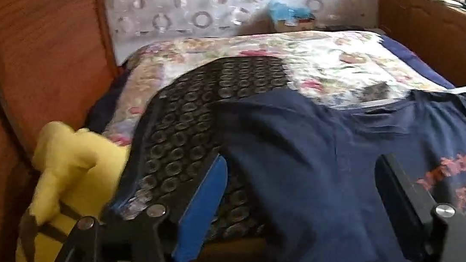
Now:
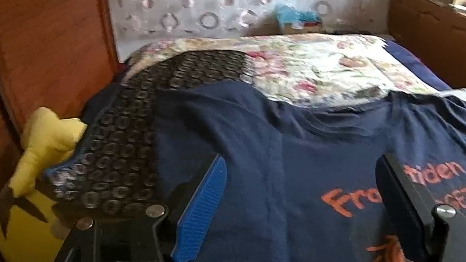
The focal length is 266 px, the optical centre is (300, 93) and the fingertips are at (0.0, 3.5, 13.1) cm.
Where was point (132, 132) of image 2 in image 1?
[195, 148]
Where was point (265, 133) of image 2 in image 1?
[328, 137]
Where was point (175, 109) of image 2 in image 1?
[239, 120]
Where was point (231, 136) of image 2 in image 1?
[302, 142]
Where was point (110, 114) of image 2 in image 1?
[161, 130]
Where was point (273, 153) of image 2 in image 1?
[338, 156]
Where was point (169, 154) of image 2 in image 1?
[247, 167]
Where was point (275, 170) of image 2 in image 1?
[343, 171]
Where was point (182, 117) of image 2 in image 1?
[249, 129]
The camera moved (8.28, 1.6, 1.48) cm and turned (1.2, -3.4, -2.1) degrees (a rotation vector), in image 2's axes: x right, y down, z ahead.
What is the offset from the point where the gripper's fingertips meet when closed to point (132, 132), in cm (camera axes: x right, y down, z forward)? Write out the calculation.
Same point in image 1: (195, 148)
Lens distortion: too large to triangulate
Depth ≈ 23.4 cm
Right of the camera ≈ -17.4 cm
Down from the camera ≈ 4.0 cm
From the fingertips = (right, down, depth) − fingertips = (-17.4, 4.0, 23.4) − (0.0, 3.5, 13.1) = (-17.4, 0.5, 10.3) cm
Between the fingers? no
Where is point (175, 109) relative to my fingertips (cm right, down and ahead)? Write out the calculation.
Same point in image 1: (239, 120)
Lens distortion: too large to triangulate
Depth ≈ 25.6 cm
Right of the camera ≈ -13.1 cm
Down from the camera ≈ 1.6 cm
From the fingertips = (right, down, depth) − fingertips = (-13.1, 1.6, 25.6) − (0.0, 3.5, 13.1) = (-13.1, -1.9, 12.5) cm
Between the fingers? no
